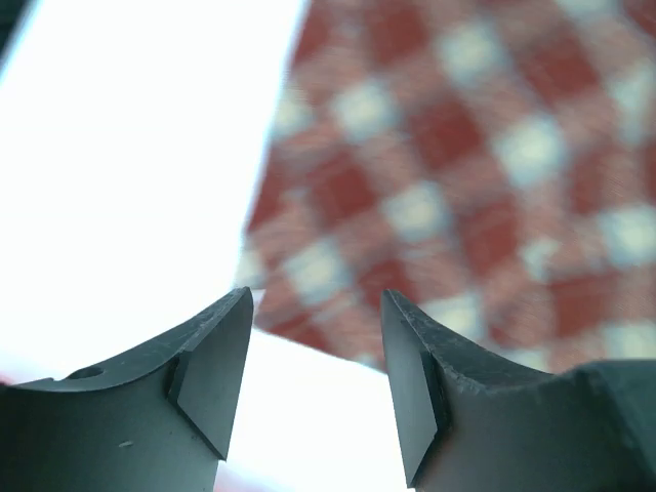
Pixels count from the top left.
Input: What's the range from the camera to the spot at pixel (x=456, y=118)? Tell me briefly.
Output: 32 centimetres from the camera.
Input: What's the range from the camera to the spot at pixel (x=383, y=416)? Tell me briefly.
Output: 32 centimetres from the camera.
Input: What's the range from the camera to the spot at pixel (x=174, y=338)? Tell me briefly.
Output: 10 centimetres from the camera.
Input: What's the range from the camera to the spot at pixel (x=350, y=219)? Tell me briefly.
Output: 32 centimetres from the camera.
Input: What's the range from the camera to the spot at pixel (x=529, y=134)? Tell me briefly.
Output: 31 centimetres from the camera.
